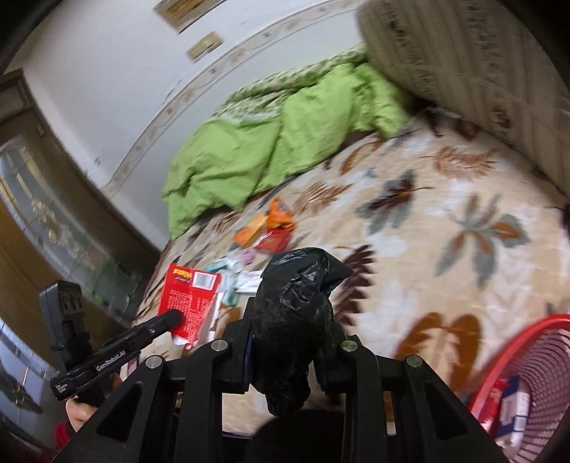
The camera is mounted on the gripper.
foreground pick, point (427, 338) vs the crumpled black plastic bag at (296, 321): the crumpled black plastic bag at (296, 321)
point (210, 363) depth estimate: 0.067 meters
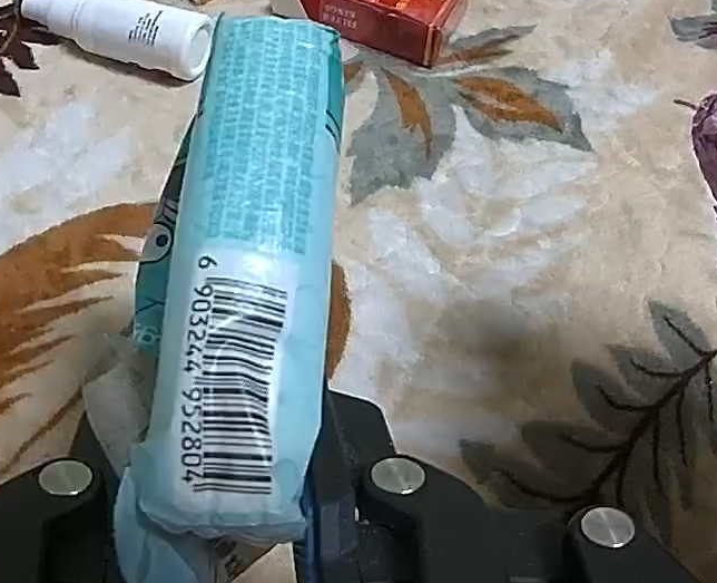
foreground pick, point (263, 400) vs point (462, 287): point (263, 400)
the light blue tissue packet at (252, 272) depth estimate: 0.080 meters
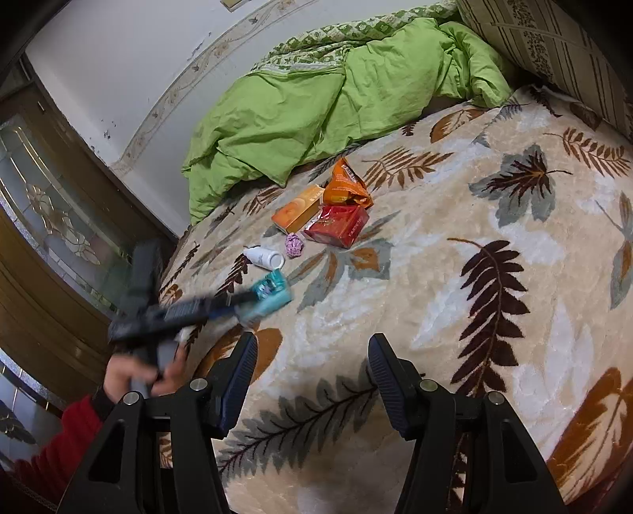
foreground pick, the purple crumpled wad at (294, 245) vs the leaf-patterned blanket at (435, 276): the leaf-patterned blanket
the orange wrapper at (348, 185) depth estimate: 0.310 meters
